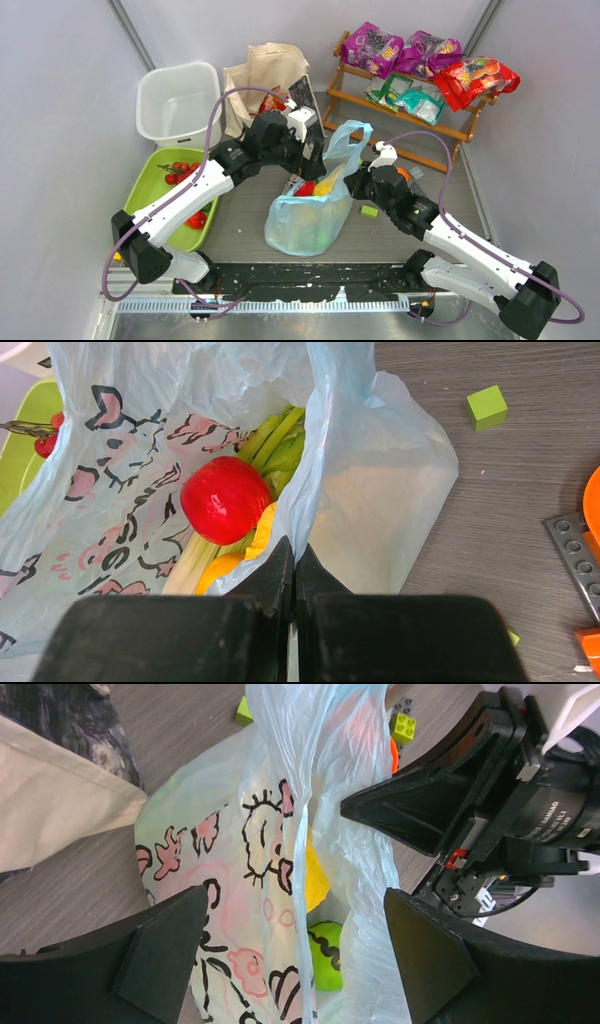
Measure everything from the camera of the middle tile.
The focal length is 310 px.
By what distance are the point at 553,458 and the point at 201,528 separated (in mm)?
298

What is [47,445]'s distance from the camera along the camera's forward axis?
465mm

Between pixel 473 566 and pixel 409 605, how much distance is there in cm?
26.7

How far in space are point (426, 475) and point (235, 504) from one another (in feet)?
0.50

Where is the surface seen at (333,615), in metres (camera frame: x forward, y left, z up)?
(0.034, -0.003, -0.011)

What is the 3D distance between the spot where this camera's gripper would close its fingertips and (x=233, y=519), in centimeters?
11.7

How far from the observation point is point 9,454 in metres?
0.55

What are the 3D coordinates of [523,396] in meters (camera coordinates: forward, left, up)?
(0.266, -0.195, 0.103)

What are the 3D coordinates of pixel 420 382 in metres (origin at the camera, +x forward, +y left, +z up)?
(0.310, -0.120, 0.133)

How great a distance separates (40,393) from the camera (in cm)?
53.2

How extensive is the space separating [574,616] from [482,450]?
0.484ft

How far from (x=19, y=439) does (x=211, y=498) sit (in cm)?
54.3

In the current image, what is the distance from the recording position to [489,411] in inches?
10.02

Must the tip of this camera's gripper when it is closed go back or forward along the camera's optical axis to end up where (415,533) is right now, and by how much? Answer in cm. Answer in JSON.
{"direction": "forward", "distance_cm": 10.3}

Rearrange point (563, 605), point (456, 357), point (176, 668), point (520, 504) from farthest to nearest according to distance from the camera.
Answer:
1. point (456, 357)
2. point (520, 504)
3. point (563, 605)
4. point (176, 668)

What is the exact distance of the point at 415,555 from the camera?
10.37 inches

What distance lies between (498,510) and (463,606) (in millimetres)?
272

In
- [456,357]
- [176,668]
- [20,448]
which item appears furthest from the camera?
[20,448]

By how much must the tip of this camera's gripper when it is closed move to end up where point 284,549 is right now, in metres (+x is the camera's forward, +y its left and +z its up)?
(-0.027, 0.004, 0.002)

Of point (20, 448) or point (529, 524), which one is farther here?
point (20, 448)

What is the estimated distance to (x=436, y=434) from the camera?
23.5 cm

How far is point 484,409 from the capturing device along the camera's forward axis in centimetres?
25.6

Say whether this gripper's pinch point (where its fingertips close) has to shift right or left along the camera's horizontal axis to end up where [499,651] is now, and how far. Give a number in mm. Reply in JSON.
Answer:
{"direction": "right", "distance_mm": 23}

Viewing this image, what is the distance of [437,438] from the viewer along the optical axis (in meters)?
0.24

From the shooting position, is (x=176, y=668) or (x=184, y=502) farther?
(x=184, y=502)

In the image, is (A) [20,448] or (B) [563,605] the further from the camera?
(A) [20,448]

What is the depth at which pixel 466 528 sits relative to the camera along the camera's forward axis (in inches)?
10.60
